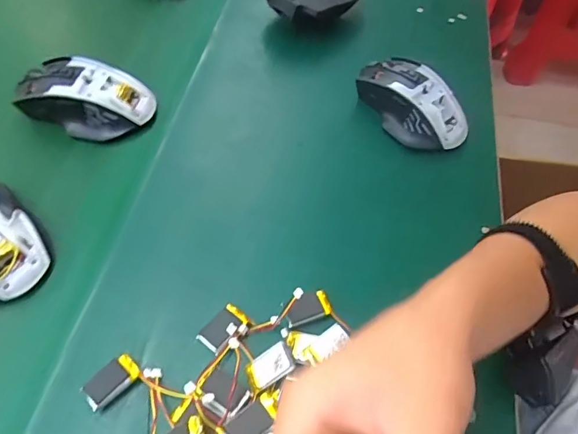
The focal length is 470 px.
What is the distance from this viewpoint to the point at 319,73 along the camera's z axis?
46.6 cm

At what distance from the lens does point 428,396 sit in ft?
0.588

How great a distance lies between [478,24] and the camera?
1.741ft

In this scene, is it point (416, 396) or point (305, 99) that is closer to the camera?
point (416, 396)

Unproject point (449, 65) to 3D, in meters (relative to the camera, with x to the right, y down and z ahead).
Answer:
(0.197, -0.185, 0.561)

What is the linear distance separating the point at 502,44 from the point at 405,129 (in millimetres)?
1592

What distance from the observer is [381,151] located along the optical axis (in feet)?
1.391

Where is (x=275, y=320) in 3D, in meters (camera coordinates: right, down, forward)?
(-0.009, 0.071, 0.321)

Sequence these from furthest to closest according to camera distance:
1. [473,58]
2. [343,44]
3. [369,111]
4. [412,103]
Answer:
[473,58]
[343,44]
[369,111]
[412,103]

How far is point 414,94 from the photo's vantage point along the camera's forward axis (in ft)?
1.326

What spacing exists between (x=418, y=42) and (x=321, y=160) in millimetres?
236

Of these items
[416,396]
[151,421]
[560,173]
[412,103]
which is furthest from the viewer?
[560,173]

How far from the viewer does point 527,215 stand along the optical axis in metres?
0.349

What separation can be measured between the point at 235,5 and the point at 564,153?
62.69 inches

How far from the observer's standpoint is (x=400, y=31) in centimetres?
54.6

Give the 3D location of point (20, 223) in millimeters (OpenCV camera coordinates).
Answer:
(-191, 4, 347)

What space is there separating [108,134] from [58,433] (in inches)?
9.49

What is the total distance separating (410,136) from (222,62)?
18.8 centimetres

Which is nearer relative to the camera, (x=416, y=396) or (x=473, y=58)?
(x=416, y=396)

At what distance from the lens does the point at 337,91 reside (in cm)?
46.1

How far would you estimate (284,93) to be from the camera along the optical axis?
44.2cm

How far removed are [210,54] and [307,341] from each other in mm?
282

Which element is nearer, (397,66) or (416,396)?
(416,396)
